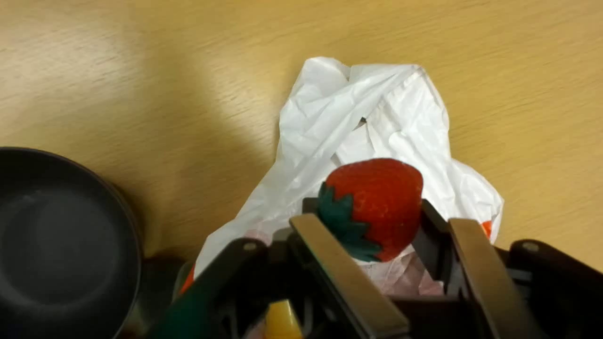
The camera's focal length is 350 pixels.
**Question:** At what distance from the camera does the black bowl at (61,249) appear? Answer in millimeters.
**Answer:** 301 millimeters, roughly.

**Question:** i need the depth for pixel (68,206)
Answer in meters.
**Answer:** Looks like 0.301 meters.

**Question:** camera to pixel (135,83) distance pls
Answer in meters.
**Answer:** 0.311 meters or so.

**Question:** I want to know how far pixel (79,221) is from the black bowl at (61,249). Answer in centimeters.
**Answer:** 2.9 centimeters

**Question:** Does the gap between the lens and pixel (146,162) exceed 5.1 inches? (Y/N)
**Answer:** Y

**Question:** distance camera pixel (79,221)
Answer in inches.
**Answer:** Around 11.9 inches.

